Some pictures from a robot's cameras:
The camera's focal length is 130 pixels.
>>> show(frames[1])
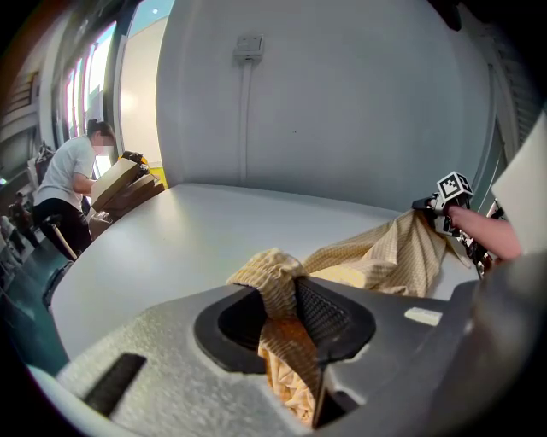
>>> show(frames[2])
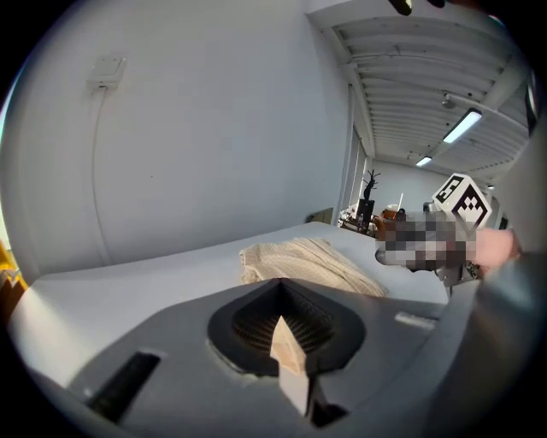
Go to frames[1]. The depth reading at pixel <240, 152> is 0.435 meters.
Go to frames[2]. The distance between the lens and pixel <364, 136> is 2.510 meters.
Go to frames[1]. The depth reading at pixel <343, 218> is 0.344 meters.
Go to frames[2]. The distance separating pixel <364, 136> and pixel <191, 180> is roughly 3.739 meters.
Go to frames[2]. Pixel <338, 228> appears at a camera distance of 0.609 meters.
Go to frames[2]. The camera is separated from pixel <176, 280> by 0.219 meters.
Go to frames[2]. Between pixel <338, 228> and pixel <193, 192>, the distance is 0.633 meters.
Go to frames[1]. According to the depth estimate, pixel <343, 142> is 0.394 meters from the camera.
